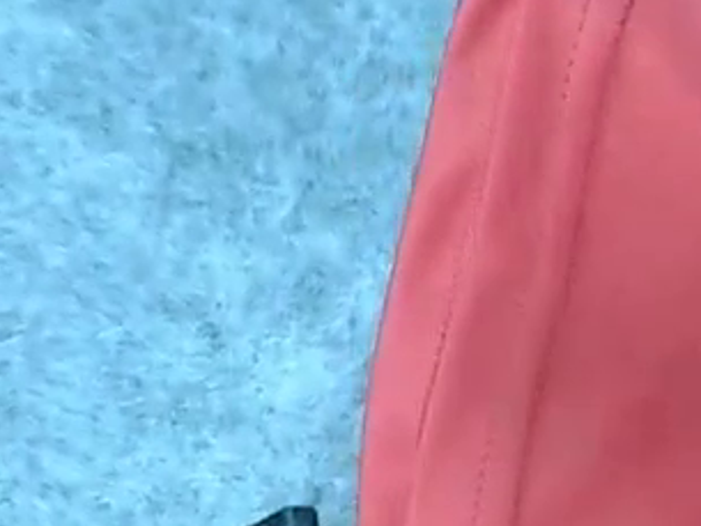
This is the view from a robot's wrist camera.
The camera sees pixel column 626, row 203 at a depth of 17.1 cm.
The actual distance between pixel column 529, row 398 and pixel column 214, row 159 is close to 6.6 cm.
The estimated distance from pixel column 58, row 435 to pixel column 350, row 522 is 5.3 cm.
The camera sees pixel column 350, row 522 at a depth of 18.1 cm.
The distance between the lens and pixel column 529, row 398 is 17.6 cm.
The depth of pixel column 214, row 159 is 17.4 cm.
Pixel column 518, row 384 and pixel column 626, row 203 sit about 3.5 cm from each other.
The z-distance from the camera to pixel column 341, row 338 is 17.7 cm.
